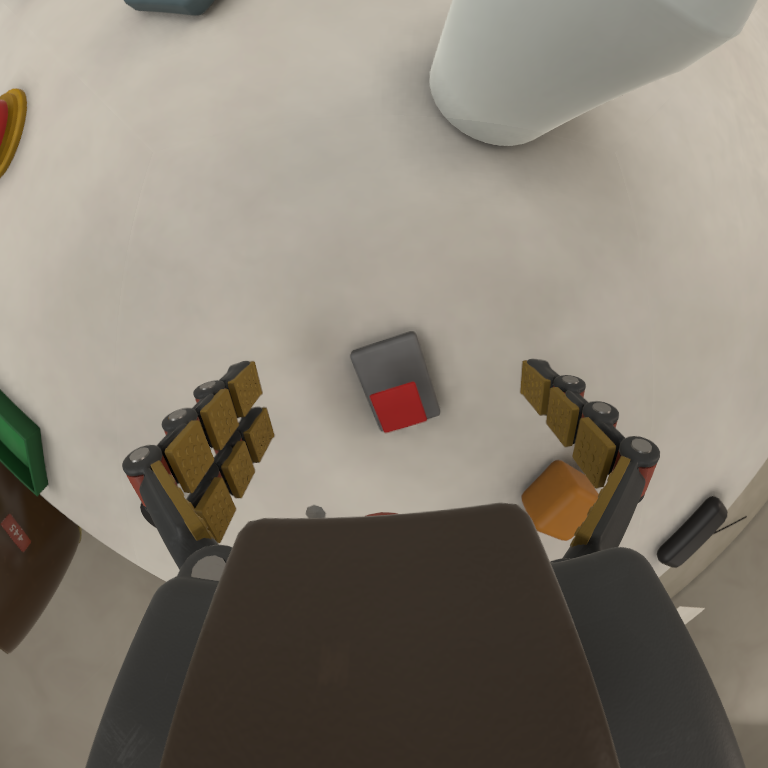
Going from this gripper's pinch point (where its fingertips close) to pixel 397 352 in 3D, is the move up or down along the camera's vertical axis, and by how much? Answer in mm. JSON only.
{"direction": "up", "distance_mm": 21}

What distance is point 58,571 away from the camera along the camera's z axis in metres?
0.35

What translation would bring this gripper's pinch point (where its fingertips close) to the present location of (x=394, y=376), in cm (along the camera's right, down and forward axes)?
(0.2, -0.7, 4.2)

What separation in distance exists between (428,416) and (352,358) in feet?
0.21

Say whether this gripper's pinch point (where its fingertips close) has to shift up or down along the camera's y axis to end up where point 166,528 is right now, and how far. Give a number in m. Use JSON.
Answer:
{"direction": "down", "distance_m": 0.033}

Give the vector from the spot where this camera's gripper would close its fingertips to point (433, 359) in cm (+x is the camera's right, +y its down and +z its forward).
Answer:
(2.8, -1.8, 4.8)

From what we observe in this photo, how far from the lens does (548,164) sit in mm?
162

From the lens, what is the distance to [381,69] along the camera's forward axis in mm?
140

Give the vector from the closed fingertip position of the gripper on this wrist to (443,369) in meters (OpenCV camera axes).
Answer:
(0.035, -0.011, 0.051)

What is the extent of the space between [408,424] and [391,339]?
0.05 meters

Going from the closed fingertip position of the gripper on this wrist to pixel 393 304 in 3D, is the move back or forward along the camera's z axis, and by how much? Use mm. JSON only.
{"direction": "forward", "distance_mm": 33}

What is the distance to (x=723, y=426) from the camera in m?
0.25

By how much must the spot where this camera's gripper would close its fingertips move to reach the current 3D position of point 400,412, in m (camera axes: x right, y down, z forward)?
(0.005, 0.014, 0.020)

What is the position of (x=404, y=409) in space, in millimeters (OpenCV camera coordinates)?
(11, 14, 188)

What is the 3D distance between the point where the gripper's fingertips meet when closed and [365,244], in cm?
8.6

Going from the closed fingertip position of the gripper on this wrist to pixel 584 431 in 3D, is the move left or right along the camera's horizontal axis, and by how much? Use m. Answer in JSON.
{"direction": "right", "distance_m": 0.067}

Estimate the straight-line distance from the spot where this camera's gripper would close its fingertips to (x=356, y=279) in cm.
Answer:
7.2

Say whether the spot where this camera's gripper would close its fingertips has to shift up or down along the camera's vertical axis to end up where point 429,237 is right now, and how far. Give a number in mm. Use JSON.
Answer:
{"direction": "up", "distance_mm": 87}

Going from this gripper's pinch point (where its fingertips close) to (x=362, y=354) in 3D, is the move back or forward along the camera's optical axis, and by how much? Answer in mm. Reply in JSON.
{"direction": "forward", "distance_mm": 36}

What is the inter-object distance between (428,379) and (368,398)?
4.0 cm
